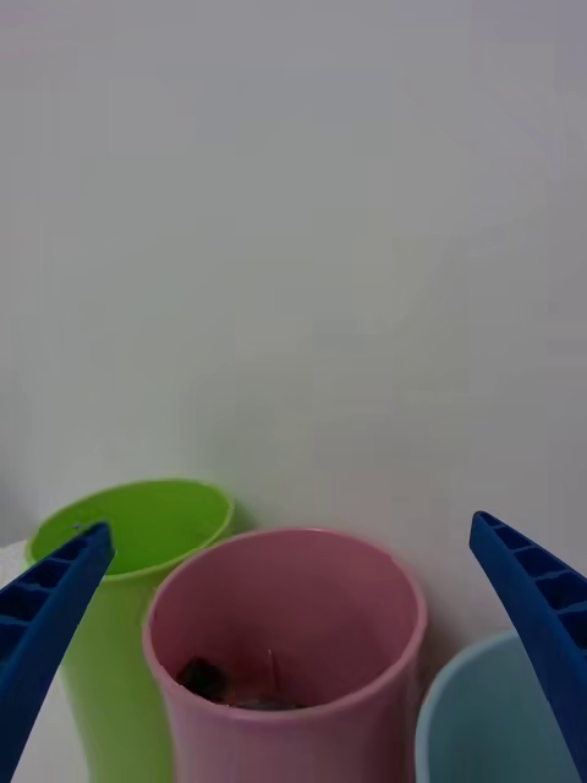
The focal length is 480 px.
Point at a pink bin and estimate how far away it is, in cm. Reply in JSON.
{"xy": [287, 661], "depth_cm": 37.9}
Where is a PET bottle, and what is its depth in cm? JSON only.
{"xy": [202, 677], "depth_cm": 34.2}
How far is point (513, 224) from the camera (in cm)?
25.3
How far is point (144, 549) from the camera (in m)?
0.480
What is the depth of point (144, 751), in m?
0.367
